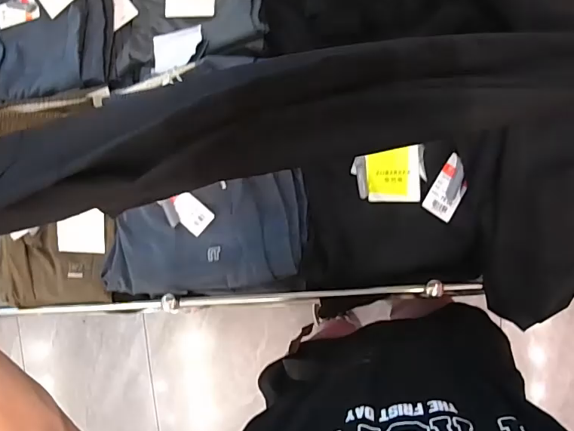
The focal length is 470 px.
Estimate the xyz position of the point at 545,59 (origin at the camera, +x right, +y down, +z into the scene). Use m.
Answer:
(0.214, -0.139, 0.330)

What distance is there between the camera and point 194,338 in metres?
1.438

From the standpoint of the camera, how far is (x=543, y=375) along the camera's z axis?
1.255 metres

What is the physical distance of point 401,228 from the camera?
0.646 meters

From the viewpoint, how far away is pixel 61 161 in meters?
0.337

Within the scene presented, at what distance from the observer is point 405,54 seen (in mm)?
337

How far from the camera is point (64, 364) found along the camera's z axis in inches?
59.73

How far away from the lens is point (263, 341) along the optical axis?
1.417 metres

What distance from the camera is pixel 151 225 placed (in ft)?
2.140

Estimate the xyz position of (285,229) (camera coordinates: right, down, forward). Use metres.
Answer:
(-0.002, 0.020, 0.644)

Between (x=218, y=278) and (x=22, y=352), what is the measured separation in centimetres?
137.0

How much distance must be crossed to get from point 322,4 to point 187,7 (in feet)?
0.791

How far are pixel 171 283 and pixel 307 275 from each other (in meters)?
0.194

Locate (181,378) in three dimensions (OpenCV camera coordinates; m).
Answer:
(-0.348, 0.531, 1.436)

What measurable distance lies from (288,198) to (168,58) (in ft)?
0.905

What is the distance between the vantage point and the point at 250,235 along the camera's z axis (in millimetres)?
649
